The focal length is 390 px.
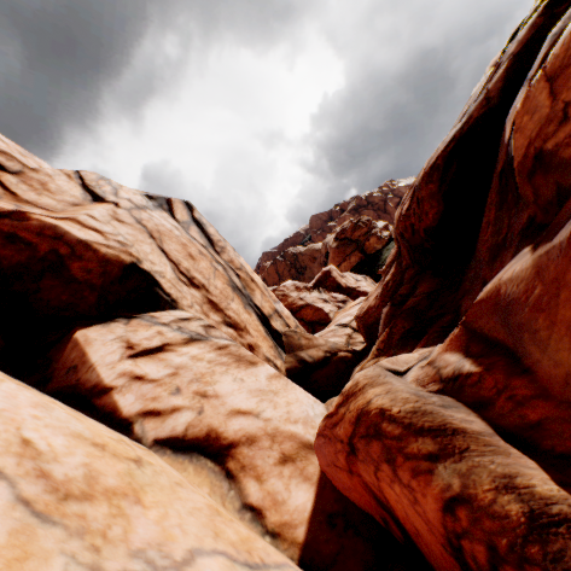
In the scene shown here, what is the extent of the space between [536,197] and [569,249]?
242cm

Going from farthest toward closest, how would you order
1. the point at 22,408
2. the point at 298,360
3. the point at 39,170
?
the point at 298,360 → the point at 39,170 → the point at 22,408

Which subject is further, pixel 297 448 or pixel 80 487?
pixel 297 448

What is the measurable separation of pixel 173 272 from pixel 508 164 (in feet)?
36.7

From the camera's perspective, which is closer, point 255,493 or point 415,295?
point 255,493

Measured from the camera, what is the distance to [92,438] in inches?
177

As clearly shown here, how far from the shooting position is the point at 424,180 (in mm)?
10946

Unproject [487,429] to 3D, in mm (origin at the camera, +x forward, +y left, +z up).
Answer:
(4527, -2378, -1721)

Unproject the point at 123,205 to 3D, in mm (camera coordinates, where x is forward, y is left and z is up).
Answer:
(15564, 6497, 3101)

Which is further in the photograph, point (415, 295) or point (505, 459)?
point (415, 295)

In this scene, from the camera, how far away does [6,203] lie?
11.8 meters

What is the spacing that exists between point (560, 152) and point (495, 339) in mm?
2565

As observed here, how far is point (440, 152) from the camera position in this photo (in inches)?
415

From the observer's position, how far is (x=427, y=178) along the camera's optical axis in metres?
10.8

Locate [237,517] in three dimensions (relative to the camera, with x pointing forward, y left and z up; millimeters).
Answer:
(5748, 770, -3679)

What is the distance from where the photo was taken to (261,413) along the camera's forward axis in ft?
26.8

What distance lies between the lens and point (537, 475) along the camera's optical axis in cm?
362

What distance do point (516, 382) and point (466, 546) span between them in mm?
2004

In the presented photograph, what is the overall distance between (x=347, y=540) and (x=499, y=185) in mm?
7092

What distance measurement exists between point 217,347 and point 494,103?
8.90m

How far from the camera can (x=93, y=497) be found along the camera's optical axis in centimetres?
341

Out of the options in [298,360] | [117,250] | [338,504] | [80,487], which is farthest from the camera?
[298,360]

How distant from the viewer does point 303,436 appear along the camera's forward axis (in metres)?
7.66
